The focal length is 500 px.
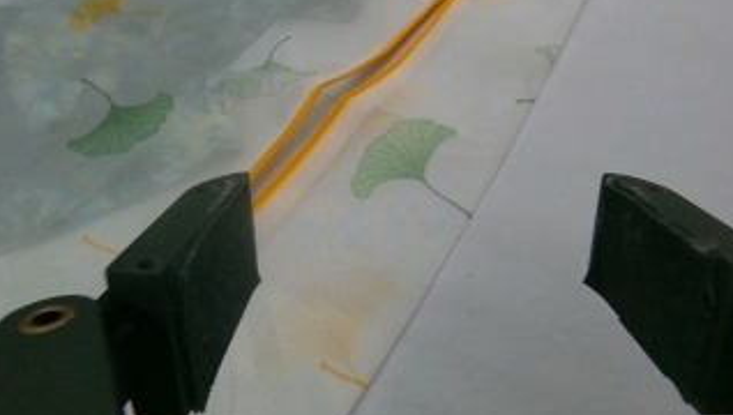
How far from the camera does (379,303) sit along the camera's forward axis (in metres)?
0.181

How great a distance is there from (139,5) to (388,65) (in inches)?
7.03

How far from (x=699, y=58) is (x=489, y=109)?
114mm

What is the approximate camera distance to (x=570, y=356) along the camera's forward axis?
0.157 m

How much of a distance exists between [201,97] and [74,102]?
0.069 metres

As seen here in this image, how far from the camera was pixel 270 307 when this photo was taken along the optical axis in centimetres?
18.8

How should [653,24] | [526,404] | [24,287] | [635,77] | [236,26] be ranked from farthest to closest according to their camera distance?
1. [236,26]
2. [653,24]
3. [635,77]
4. [24,287]
5. [526,404]

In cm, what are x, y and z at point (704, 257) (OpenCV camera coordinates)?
(4.8, 0.7, 6.8)

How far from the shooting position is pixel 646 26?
0.883 feet

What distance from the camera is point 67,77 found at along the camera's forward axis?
0.957 feet

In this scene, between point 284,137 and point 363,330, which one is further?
point 284,137

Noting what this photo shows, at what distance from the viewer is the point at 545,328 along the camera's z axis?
0.539ft

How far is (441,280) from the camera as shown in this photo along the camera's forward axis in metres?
0.184

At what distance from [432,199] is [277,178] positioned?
72 millimetres

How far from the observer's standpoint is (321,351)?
0.567ft

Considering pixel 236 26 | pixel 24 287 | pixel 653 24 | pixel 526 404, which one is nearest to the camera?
pixel 526 404

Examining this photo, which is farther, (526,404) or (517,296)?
(517,296)

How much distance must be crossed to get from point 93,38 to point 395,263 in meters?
0.250

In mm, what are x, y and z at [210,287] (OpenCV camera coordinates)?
(-25, 13, 82)

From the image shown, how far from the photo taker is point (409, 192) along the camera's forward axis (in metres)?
0.214

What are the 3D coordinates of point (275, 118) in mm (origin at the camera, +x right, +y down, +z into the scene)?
(-46, -46, 258)

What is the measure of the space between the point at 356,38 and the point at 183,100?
0.108m
